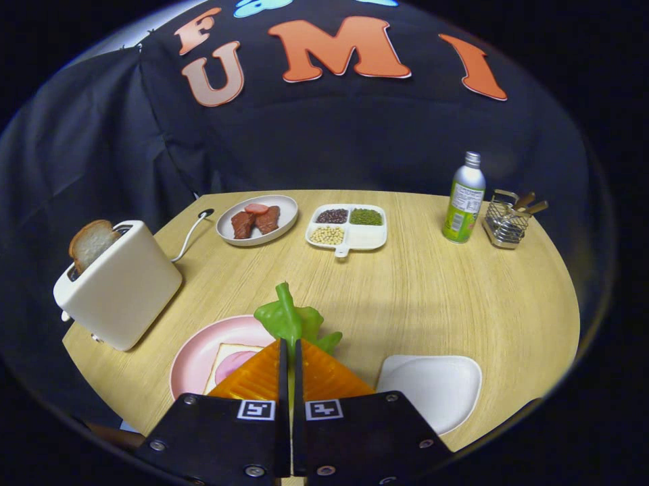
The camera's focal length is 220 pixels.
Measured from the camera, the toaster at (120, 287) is 22.7 centimeters away.
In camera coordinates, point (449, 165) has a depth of 57.3 centimeters.
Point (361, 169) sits 70.0 centimeters from the camera.
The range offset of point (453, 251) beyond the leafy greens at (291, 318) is 24.1 centimeters.
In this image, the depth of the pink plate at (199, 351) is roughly 23.8 centimeters.
